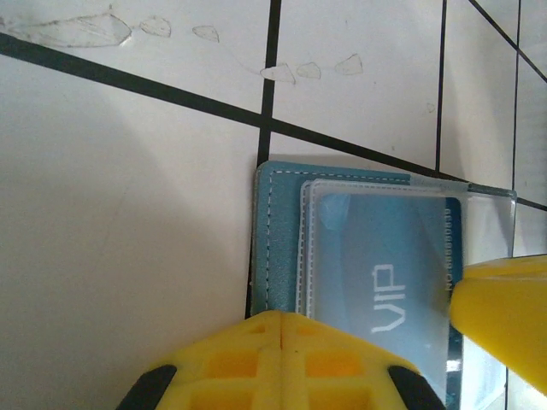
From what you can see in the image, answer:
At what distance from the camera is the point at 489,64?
194mm

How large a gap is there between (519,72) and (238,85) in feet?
0.75

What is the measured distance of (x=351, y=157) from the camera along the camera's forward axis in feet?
0.39

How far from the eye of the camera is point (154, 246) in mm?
78

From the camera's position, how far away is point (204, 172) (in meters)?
0.09

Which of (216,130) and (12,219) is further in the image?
(216,130)

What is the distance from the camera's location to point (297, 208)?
96 mm

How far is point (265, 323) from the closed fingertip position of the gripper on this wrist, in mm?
12

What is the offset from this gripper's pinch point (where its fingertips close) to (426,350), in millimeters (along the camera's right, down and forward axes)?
(51, 15, 21)

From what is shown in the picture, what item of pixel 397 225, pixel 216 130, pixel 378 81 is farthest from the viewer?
pixel 378 81

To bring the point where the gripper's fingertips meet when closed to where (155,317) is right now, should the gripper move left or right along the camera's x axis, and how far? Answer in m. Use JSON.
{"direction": "left", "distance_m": 0.028}

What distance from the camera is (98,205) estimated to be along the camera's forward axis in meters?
0.07

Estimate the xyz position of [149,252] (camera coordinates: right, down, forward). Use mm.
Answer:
(-28, 10, 77)

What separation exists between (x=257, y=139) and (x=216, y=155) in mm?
14

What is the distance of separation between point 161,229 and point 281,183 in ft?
0.11

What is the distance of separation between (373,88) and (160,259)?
100 millimetres

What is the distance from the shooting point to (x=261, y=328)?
81 mm

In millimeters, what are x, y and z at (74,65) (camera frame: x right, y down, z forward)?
(-40, -29, 68)

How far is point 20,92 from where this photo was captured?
2.47 inches

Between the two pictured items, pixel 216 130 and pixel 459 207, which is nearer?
pixel 216 130

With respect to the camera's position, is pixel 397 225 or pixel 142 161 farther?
pixel 397 225

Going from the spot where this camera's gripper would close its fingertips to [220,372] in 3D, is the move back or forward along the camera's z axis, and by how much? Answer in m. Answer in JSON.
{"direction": "back", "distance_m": 0.021}

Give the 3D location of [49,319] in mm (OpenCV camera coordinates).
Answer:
(-44, 22, 65)

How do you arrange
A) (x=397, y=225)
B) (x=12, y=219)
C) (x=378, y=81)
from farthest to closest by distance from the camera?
(x=378, y=81), (x=397, y=225), (x=12, y=219)

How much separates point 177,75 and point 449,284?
0.11 metres

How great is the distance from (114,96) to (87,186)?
0.02 meters

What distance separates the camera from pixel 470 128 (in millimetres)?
179
